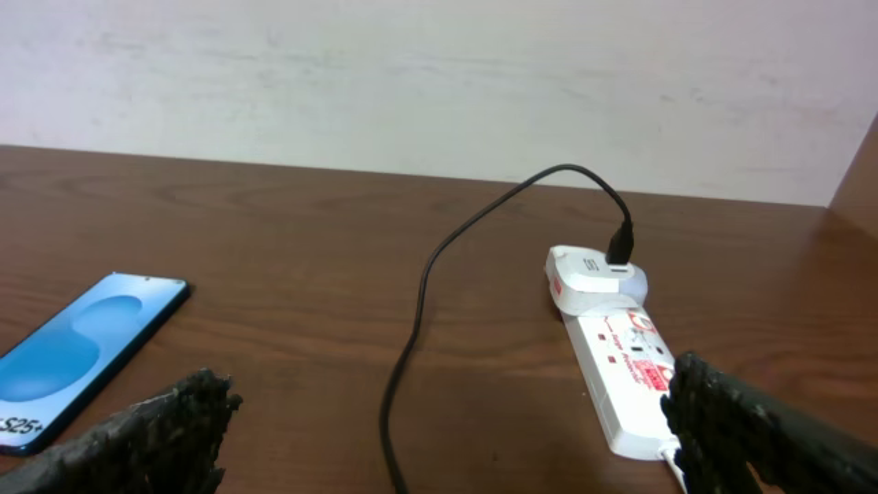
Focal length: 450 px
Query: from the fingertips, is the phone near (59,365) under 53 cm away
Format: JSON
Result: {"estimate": true}
